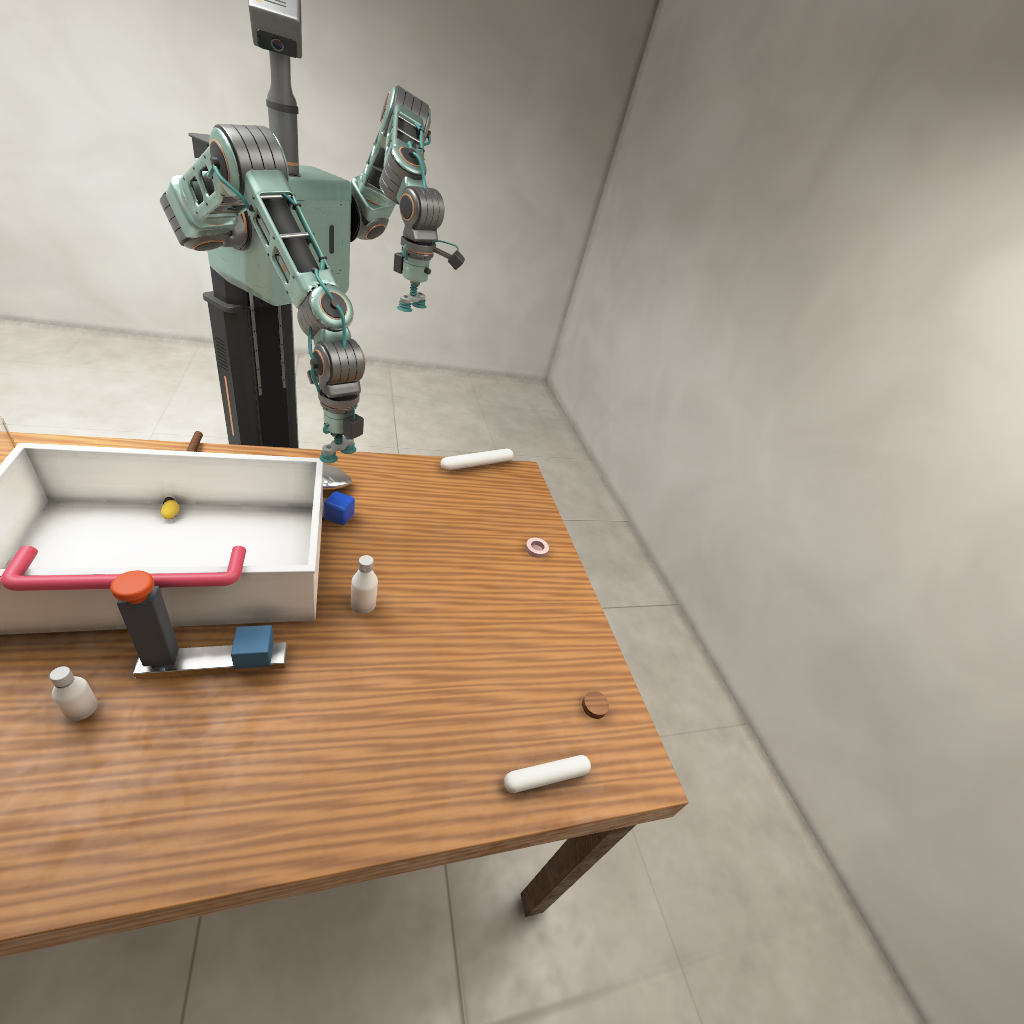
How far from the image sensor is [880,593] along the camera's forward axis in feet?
4.542

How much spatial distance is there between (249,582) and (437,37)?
2.831 metres

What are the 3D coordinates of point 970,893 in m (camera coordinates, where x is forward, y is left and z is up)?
(1.174, -1.081, -0.899)

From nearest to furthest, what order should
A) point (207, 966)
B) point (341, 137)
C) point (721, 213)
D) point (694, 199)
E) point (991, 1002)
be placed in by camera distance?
point (207, 966)
point (991, 1002)
point (721, 213)
point (694, 199)
point (341, 137)

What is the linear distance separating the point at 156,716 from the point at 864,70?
91.50 inches

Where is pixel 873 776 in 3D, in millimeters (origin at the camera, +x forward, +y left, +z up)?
(1392, -1010, -739)

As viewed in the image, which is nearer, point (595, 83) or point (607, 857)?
point (607, 857)

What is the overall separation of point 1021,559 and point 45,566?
191.0 cm

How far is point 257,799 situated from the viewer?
2.122 ft

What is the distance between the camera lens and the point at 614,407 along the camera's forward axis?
2772 millimetres

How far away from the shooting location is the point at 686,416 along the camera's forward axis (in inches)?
86.07

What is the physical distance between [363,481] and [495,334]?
2.493 m

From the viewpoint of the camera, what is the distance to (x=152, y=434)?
2269mm

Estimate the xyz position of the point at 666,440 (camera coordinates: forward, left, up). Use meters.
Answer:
(2.318, -0.719, 0.333)

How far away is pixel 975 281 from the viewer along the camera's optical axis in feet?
3.904

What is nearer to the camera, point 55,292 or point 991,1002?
point 991,1002

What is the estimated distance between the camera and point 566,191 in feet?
9.538

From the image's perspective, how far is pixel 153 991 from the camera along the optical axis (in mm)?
1007

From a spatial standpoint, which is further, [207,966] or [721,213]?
[721,213]

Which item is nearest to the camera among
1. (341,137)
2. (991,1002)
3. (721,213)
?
(991,1002)

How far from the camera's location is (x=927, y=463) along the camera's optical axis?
1.280 meters

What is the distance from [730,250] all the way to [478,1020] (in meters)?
2.483

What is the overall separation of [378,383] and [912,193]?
8.533ft
